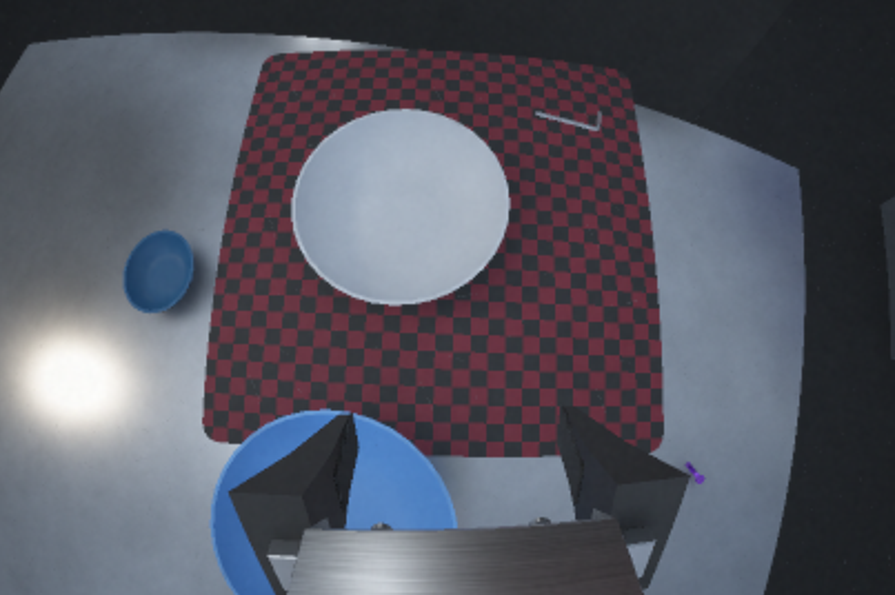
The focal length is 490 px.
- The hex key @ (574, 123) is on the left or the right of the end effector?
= right
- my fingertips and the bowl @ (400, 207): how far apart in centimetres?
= 31.3
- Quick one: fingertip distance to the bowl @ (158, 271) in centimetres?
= 39.3
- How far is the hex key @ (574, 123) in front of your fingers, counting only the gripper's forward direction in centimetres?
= 37.7
